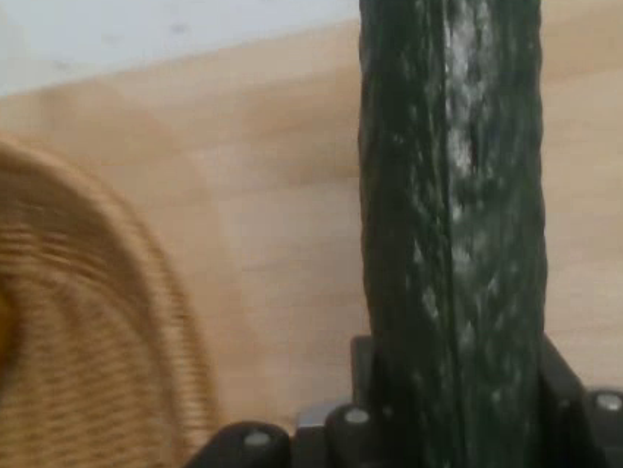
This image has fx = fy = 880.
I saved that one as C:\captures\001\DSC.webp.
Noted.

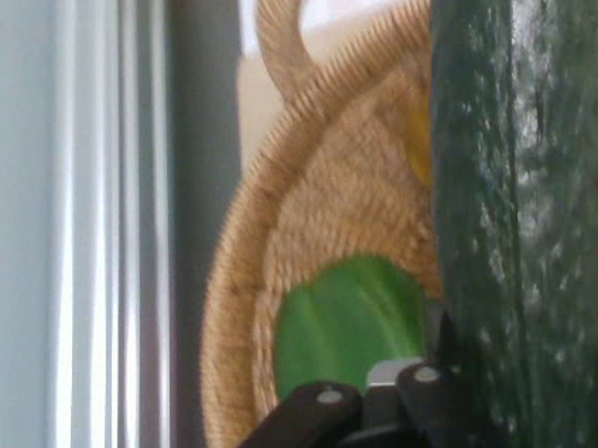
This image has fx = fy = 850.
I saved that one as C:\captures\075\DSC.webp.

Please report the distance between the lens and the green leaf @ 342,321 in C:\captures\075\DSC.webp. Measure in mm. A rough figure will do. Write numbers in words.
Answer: three hundred twenty millimetres
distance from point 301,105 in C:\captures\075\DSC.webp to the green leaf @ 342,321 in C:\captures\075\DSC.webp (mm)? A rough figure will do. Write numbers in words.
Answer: eighty-four millimetres
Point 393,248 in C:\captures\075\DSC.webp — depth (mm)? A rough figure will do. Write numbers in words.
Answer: three hundred fifty-one millimetres
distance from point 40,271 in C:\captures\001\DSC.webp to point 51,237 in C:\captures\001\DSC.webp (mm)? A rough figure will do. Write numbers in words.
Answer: eighteen millimetres
